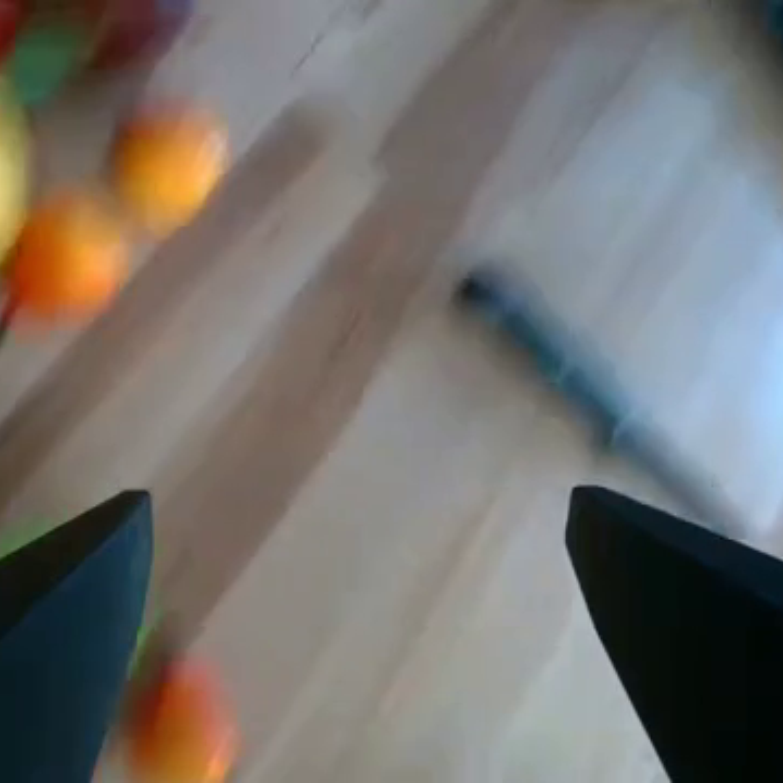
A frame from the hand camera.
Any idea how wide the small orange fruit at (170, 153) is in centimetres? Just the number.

3.5

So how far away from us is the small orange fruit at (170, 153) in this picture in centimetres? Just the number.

19.6

